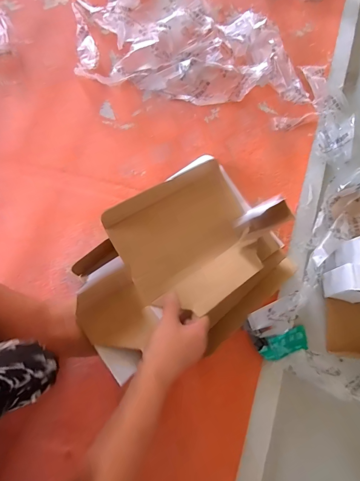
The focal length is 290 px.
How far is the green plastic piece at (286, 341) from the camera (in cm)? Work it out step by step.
Endpoints: (259, 353), (306, 335)
Physical size ≈ 8.3 cm
Size in the image = √((306 - 259)² + (353 - 335)²) = 50 px
Depth = focal length × physical size / size in the image = 290 × 8.3 / 50 = 48.1 cm
